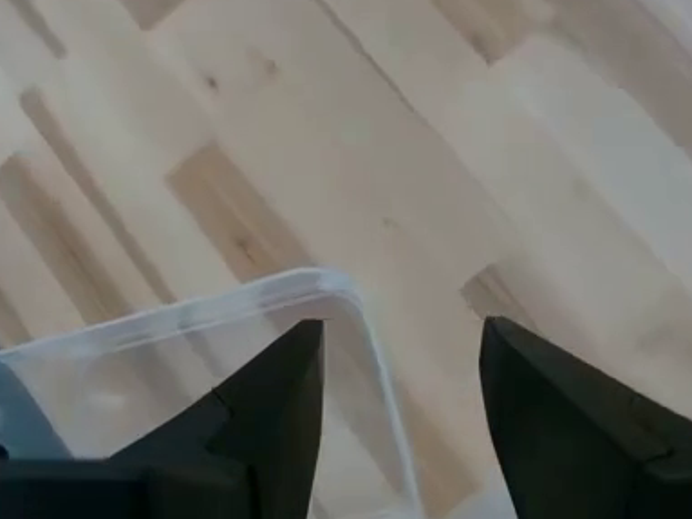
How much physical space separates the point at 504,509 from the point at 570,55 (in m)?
0.236

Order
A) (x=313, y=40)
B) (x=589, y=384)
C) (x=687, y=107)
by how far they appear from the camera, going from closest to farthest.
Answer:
(x=589, y=384) → (x=687, y=107) → (x=313, y=40)

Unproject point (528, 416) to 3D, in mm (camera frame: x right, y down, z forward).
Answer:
(26, 22, 83)

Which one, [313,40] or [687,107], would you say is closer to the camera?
[687,107]

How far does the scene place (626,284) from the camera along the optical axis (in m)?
0.294

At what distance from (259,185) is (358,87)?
0.251 ft

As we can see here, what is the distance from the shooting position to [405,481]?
1.016 feet

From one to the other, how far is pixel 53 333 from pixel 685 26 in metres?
0.384

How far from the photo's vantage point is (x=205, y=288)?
331 millimetres

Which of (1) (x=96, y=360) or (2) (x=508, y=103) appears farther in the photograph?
(1) (x=96, y=360)

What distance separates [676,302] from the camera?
29.0 cm

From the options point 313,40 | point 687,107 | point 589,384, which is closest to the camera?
point 589,384

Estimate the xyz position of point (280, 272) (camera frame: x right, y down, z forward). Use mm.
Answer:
(-35, 7, 324)

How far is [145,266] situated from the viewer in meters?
0.337

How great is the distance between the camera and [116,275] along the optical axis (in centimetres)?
34.0

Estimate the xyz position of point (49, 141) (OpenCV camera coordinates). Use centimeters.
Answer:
(-17.7, -7.0, 35.1)

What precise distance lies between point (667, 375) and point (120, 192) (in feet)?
1.016

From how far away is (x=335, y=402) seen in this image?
1.040ft

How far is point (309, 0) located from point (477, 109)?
0.370 feet

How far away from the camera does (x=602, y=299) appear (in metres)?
0.296

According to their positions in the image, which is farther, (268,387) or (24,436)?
(24,436)

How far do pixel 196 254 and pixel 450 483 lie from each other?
0.604 ft

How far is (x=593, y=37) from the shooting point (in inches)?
11.83
